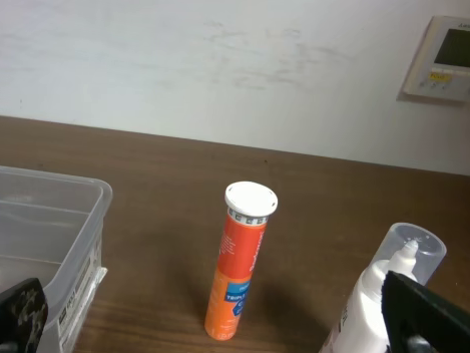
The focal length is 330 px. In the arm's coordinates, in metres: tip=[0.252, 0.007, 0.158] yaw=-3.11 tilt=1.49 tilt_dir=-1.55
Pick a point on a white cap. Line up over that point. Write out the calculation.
White cap: at (251, 199)
Going straight down, the gripper lands: below the picture
Error right in the picture ≈ 0.035 m
Error up in the picture ≈ 0.109 m
Picture right, in the arm's axes = (cos(yaw), sin(yaw)) = (cos(-3.11), sin(-3.11)) = (-1.000, -0.032)
Picture up, in the arm's axes = (-sin(yaw), cos(yaw)) = (0.032, -1.000)
Move = error right × picture right + error up × picture up = 0.035 × (-1.000, -0.032) + 0.109 × (0.032, -1.000) = (-0.032, -0.110) m
New position = tip + move = (0.252, 0.007) + (-0.032, -0.110) = (0.220, -0.103) m
Distance to move = √((-0.032)² + (-0.110)²) = 0.115 m
Lined up to begin with (within 0.02 m)? 0.115 ≥ 0.02, so no
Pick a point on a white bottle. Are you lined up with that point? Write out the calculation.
White bottle: at (411, 252)
Going straight down, the gripper lands: below the picture
Error right in the picture ≈ 0.129 m
Error up in the picture ≈ 0.078 m
Picture right, in the arm's axes = (cos(yaw), sin(yaw)) = (cos(-3.11), sin(-3.11)) = (-1.000, -0.032)
Picture up, in the arm's axes = (-sin(yaw), cos(yaw)) = (0.032, -1.000)
Move = error right × picture right + error up × picture up = 0.129 × (-1.000, -0.032) + 0.078 × (0.032, -1.000) = (-0.127, -0.082) m
New position = tip + move = (0.252, 0.007) + (-0.127, -0.082) = (0.125, -0.075) m
Distance to move = √((-0.127)² + (-0.082)²) = 0.151 m
Lined up (within 0.02 m)? 0.151 ≥ 0.02, so no
